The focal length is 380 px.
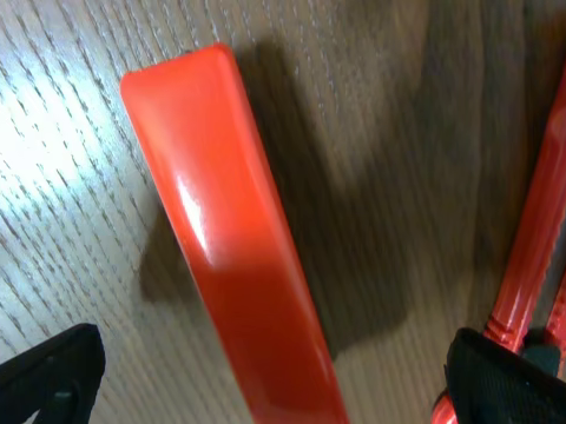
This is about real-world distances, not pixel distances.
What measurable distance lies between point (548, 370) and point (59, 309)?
5.98 inches

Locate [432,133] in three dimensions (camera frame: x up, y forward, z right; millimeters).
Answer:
(21, 105, 41)

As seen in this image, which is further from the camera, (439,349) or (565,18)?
(439,349)

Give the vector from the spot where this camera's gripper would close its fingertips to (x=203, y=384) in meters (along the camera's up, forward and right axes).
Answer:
(-0.023, 0.029, -0.023)

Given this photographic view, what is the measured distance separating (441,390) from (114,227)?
4.85 inches

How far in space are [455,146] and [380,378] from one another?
8.1cm

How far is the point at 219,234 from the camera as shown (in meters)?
0.07

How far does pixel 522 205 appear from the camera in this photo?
0.381 feet

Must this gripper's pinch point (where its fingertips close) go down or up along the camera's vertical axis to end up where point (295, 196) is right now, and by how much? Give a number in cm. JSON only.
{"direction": "up", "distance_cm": 3.8}

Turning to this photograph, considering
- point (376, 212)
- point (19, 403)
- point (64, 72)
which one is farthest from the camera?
point (376, 212)

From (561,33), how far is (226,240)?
0.10 metres

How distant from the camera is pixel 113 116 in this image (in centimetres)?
9.4

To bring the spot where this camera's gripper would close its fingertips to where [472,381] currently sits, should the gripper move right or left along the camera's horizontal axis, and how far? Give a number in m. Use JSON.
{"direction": "right", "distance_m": 0.045}

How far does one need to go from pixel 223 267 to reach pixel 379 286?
0.204 ft

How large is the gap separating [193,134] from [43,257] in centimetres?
6.6

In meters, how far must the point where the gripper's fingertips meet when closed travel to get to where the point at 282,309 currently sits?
0.02

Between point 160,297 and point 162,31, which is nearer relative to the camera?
point 162,31

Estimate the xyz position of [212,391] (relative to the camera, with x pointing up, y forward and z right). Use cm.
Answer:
(-6.0, 12.6, -2.3)

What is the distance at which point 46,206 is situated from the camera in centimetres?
9.9

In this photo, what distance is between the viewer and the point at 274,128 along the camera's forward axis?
100mm

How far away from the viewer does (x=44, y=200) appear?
99 millimetres

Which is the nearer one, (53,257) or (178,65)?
(178,65)

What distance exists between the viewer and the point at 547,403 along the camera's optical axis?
0.06 metres

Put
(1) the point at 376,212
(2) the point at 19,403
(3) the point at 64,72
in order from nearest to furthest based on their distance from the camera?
1. (2) the point at 19,403
2. (3) the point at 64,72
3. (1) the point at 376,212

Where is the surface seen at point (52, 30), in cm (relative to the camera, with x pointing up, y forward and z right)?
(4.2, 8.6, -5.3)

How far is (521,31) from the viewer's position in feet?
0.33

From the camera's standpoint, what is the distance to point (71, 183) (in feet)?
0.32
